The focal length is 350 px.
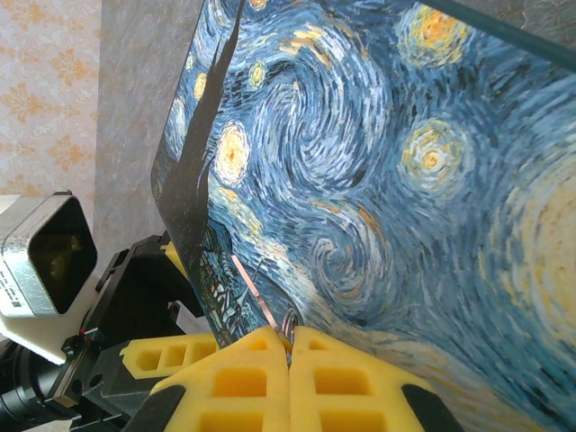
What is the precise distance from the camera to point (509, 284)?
0.060 metres

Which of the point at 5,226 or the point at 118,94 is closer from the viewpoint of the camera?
the point at 5,226

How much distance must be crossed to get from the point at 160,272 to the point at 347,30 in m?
0.175

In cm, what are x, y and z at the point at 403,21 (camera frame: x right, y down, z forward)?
(2.5, -4.2, 7.7)

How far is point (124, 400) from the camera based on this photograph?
5.35 inches

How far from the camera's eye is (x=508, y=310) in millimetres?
61

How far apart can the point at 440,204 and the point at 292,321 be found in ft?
0.181

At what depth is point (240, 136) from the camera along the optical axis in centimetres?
12.7

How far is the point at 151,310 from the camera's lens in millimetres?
206

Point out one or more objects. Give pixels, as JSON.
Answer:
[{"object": "metal ring", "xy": [289, 321]}]

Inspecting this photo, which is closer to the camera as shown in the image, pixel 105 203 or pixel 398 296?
pixel 398 296

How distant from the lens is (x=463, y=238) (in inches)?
2.63

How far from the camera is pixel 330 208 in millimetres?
93

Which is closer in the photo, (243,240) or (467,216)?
(467,216)

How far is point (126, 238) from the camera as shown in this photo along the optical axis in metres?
0.448

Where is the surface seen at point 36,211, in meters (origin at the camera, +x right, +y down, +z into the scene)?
(-0.109, 0.000, 0.149)

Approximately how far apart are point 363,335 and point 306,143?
0.053m

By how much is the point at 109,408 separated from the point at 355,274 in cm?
12.5
